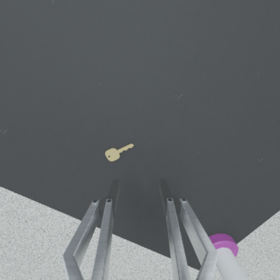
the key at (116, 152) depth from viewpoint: 24 cm
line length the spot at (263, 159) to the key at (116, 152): 30 cm
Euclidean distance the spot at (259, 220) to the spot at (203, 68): 39 cm
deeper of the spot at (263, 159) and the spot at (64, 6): the spot at (263, 159)
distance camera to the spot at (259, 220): 32 cm
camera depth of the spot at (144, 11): 18 cm
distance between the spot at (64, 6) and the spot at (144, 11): 11 cm
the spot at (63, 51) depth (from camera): 19 cm
